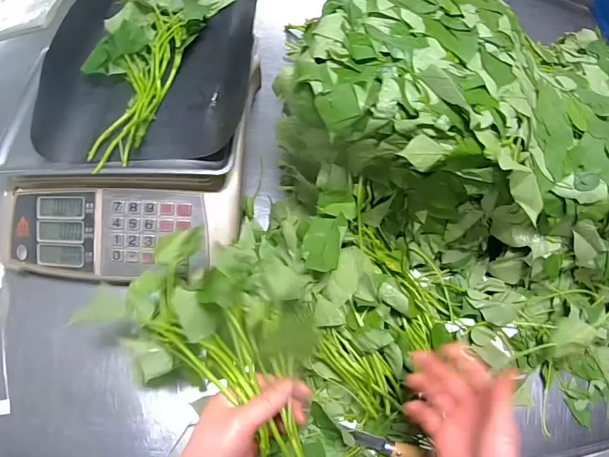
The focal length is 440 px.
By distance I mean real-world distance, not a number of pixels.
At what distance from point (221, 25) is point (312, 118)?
24.2cm

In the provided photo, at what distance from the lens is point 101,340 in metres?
0.476

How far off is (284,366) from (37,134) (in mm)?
407

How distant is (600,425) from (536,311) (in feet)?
0.672

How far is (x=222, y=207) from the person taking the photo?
19.52 inches

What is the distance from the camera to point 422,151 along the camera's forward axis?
0.385m

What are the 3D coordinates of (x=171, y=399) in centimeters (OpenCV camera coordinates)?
(-15.7, 19.5, 46.2)

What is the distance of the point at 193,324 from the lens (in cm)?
35.9

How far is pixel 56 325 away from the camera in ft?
1.567

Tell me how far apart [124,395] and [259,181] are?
328mm

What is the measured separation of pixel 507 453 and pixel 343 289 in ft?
0.808

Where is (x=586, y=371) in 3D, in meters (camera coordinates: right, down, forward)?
(0.398, 0.186, 0.494)

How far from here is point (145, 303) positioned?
0.411 metres

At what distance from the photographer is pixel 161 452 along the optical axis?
0.432 meters

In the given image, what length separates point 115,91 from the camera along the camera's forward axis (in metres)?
0.506

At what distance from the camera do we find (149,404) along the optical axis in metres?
0.456

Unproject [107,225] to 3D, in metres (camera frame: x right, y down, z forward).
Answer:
(-0.237, -0.009, 0.488)

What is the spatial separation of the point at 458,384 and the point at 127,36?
556mm
